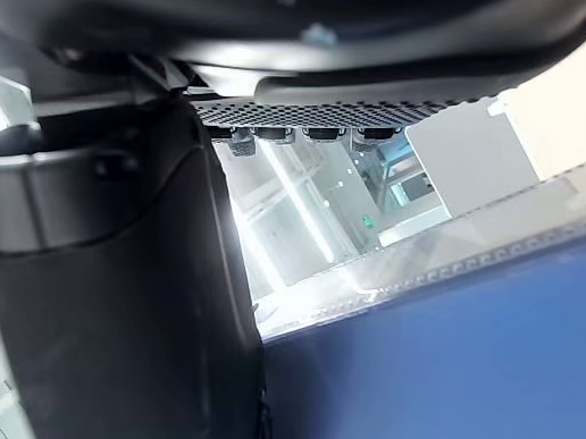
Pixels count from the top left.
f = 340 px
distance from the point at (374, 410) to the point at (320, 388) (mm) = 12
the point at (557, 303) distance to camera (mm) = 64
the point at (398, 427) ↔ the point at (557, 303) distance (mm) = 41
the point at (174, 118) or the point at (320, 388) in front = point at (174, 118)
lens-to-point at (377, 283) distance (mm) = 89
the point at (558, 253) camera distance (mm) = 63
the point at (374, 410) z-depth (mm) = 78
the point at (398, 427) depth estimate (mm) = 77
